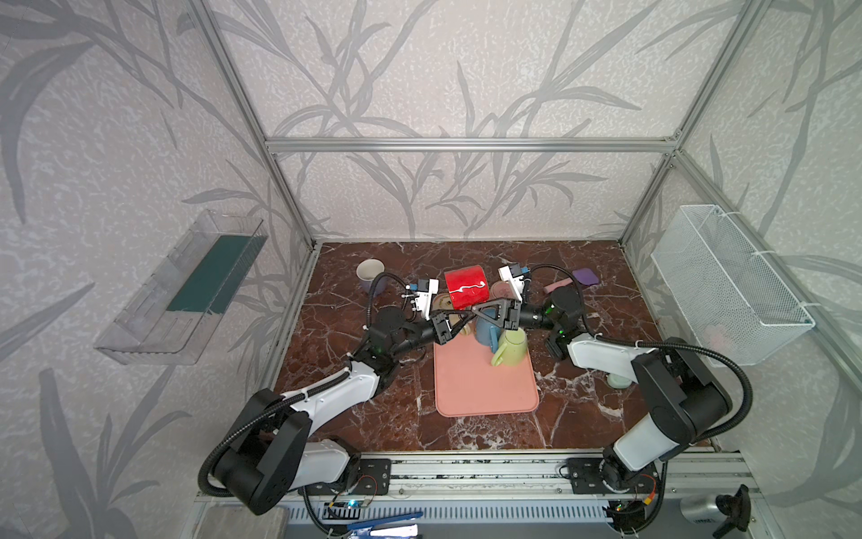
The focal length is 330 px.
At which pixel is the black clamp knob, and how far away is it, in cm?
(737, 508), 59.1 cm
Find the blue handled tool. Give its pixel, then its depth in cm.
(372, 528), 68.8 cm
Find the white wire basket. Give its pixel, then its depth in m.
(750, 320), 0.615 m
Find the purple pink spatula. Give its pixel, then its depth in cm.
(585, 276), 113.7 cm
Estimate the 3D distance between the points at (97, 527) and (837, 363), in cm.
124.7
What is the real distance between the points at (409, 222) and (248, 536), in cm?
93.8
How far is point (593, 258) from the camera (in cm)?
119.6
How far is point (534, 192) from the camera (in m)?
1.128
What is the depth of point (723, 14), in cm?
74.9
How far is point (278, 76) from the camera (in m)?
0.840
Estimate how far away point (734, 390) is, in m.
0.804
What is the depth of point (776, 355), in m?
0.688
